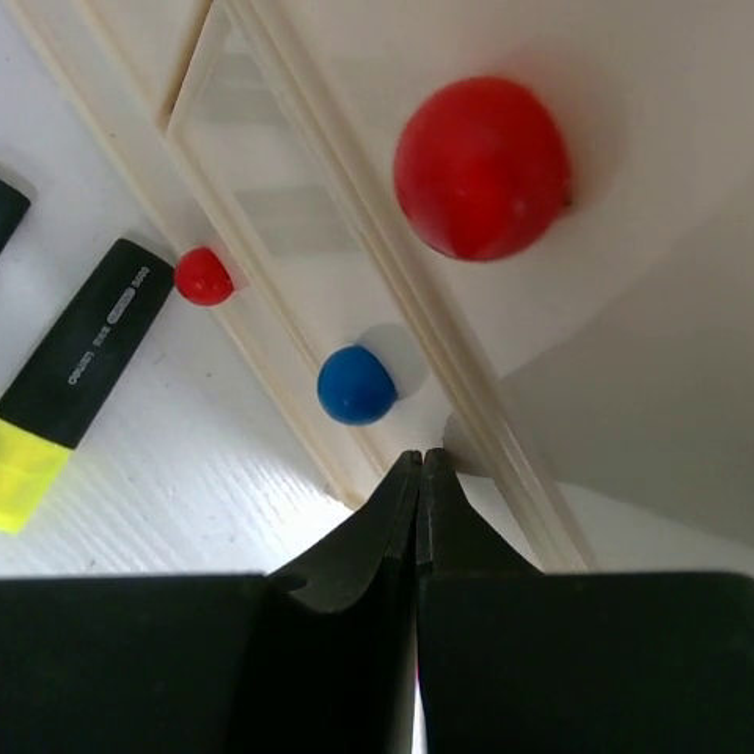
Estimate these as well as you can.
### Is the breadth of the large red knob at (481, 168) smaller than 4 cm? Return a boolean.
true

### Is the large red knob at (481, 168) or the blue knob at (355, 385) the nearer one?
large red knob

